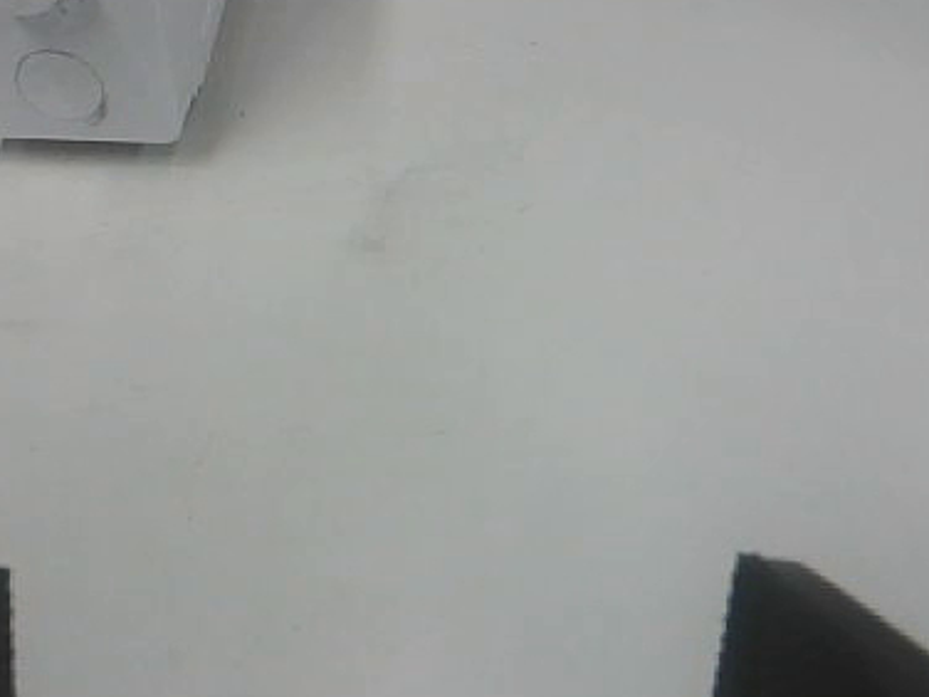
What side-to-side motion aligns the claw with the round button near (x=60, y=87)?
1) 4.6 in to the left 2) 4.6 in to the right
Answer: 1
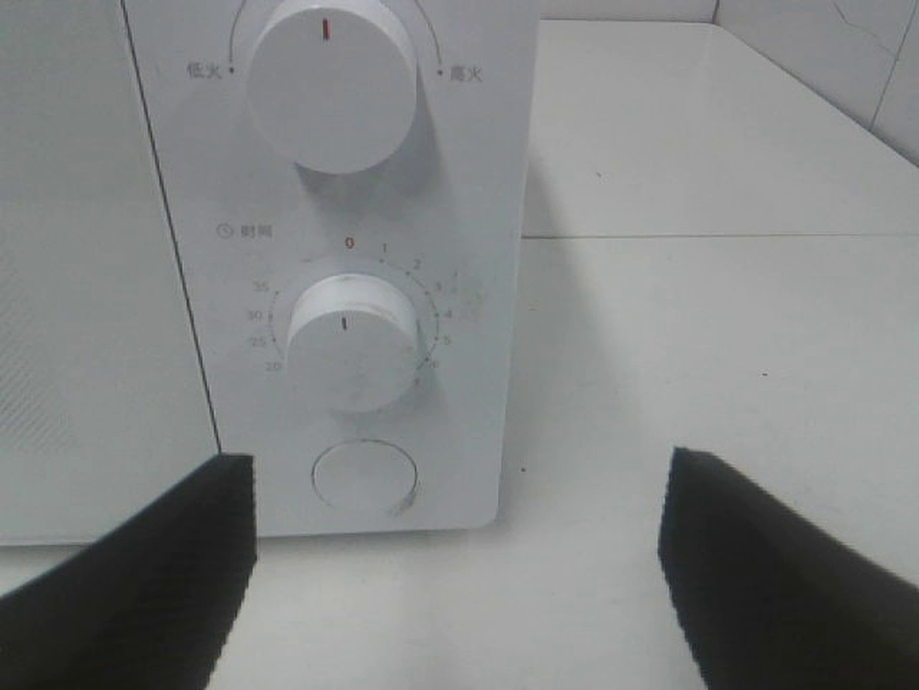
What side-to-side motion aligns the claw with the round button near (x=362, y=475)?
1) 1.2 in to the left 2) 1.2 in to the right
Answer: 1
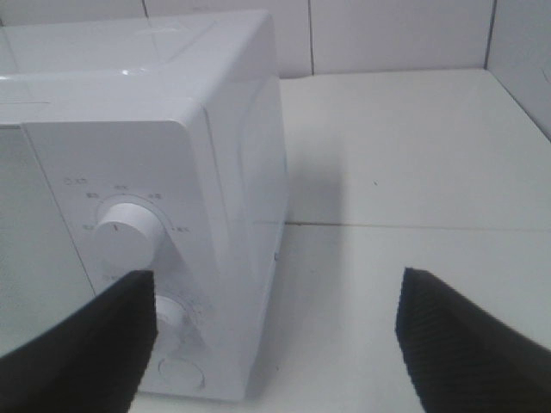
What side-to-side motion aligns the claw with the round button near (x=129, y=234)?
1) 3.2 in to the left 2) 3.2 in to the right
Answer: 1
